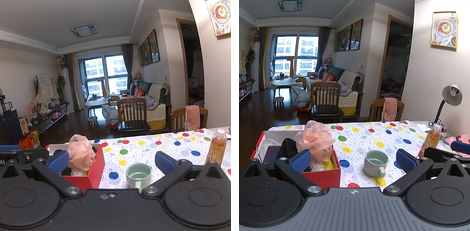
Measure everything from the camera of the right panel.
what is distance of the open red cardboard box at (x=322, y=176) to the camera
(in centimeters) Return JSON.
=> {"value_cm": 32.3}
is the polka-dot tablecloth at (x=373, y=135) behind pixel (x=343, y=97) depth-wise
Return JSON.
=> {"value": false}
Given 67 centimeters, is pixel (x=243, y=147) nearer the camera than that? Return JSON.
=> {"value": false}
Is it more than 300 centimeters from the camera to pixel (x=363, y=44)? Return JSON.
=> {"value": false}
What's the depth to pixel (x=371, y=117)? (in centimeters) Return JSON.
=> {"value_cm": 130.6}
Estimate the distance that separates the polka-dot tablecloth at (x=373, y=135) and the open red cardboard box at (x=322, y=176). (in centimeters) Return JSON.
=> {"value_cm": 44.2}
